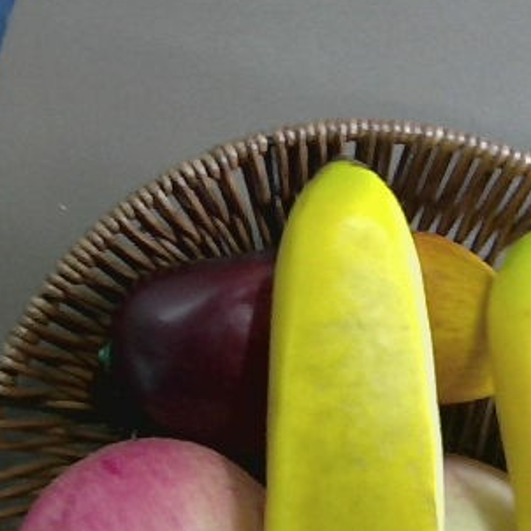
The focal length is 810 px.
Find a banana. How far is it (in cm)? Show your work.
Position in the image: (356, 477)
Opposite edges: (269, 406), (435, 406)
Size in the image = 435 − 269 = 166 px
Actual size ≈ 3.7 cm
Depth = focal length × actual size / size in the image = 810 × 3.7 / 166 = 18.1 cm
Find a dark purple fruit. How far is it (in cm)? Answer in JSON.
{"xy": [189, 349], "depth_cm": 22.3}
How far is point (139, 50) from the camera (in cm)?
29.2
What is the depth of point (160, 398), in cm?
22.6
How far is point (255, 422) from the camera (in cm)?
22.0
